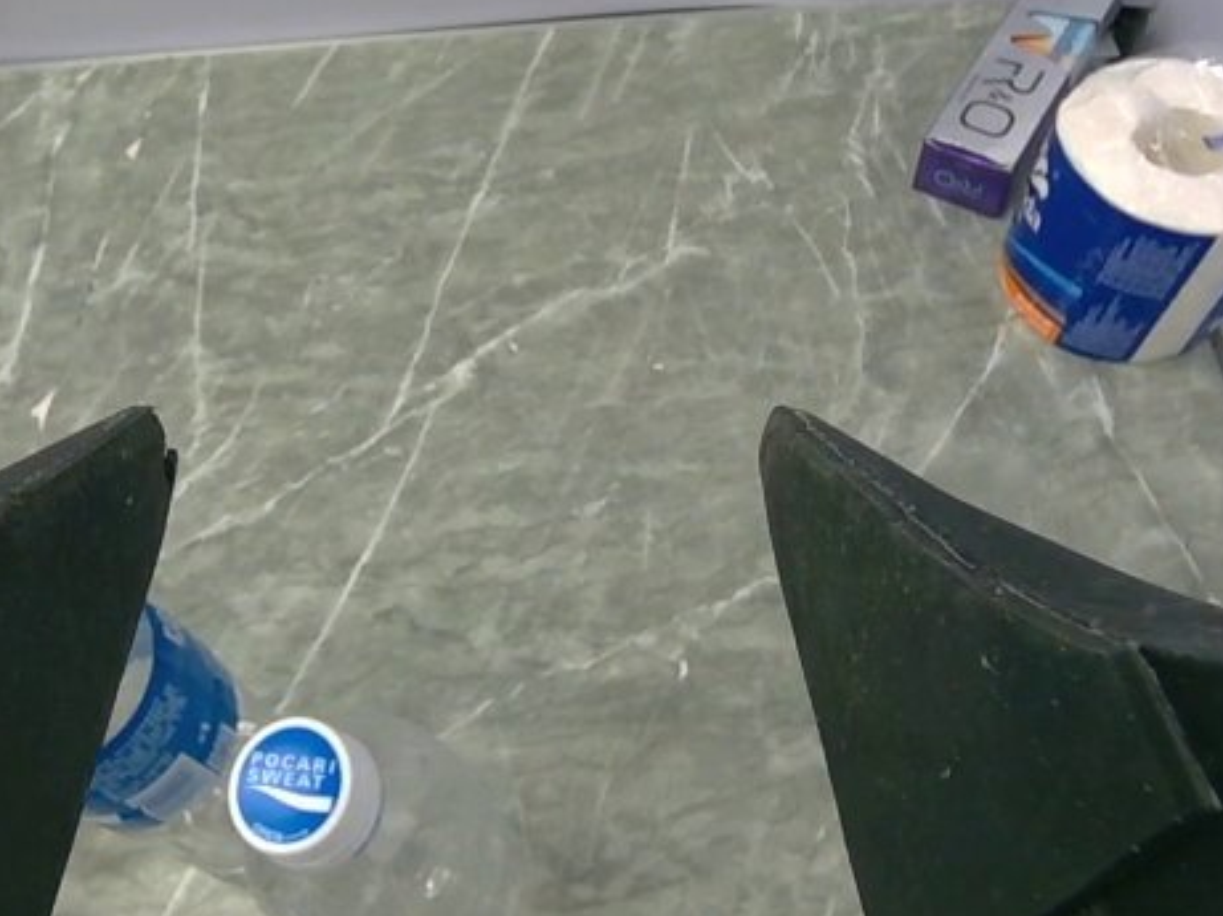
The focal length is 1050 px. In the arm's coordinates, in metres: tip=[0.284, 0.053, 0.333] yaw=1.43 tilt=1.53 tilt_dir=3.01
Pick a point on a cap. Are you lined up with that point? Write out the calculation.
Cap: pixel (303, 781)
Spot straight below the gripper: (616, 853)
Offset right in the image ≈ -0.057 m
Offset up in the image ≈ -0.020 m (measured parallel to the ground, though from here the point appears above the landing spot)
Image right, in the arm's axes = (cos(yaw), sin(yaw)) = (cos(1.43), sin(1.43)) = (0.140, 0.990)
Image up, in the arm's axes = (-sin(yaw), cos(yaw)) = (-0.990, 0.140)
Move = offset right * image right + offset up * image up = -0.057 * (0.140, 0.990) + (-0.020) * (-0.990, 0.140) = (0.012, -0.059) m
New position = tip + move = (0.284, 0.053) + (0.012, -0.059) = (0.296, -0.006) m
Length of the move = sqrt(0.012^2 + (-0.059)^2) = 0.060 m
Lined up (within 0.02 m)? 0.060 >= 0.02, so no
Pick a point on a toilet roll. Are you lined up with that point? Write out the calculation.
Toilet roll: pixel (1176, 165)
Spot straight below the gripper: (616, 853)
Offset right in the image ≈ 0.259 m
Offset up in the image ≈ 0.241 m
Image right, in the arm's axes = (cos(yaw), sin(yaw)) = (cos(1.43), sin(1.43)) = (0.140, 0.990)
Image up, in the arm's axes = (-sin(yaw), cos(yaw)) = (-0.990, 0.140)
Move = offset right * image right + offset up * image up = 0.259 * (0.140, 0.990) + 0.241 * (-0.990, 0.140) = (-0.202, 0.290) m
New position = tip + move = (0.284, 0.053) + (-0.202, 0.290) = (0.082, 0.343) m
Length of the move = sqrt((-0.202)^2 + 0.290^2) = 0.353 m
Lined up (within 0.02 m)? 0.353 >= 0.02, so no
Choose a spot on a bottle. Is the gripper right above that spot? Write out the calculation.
Bottle: pixel (179, 723)
Spot straight below the gripper: (616, 853)
Offset right in the image ≈ -0.126 m
Offset up in the image ≈ 0.015 m
Image right, in the arm's axes = (cos(yaw), sin(yaw)) = (cos(1.43), sin(1.43)) = (0.140, 0.990)
Image up, in the arm's axes = (-sin(yaw), cos(yaw)) = (-0.990, 0.140)
Move = offset right * image right + offset up * image up = -0.126 * (0.140, 0.990) + 0.015 * (-0.990, 0.140) = (-0.032, -0.123) m
New position = tip + move = (0.284, 0.053) + (-0.032, -0.123) = (0.252, -0.070) m
Length of the move = sqrt((-0.032)^2 + (-0.123)^2) = 0.127 m
Lined up (within 0.02 m)? 0.127 >= 0.02, so no
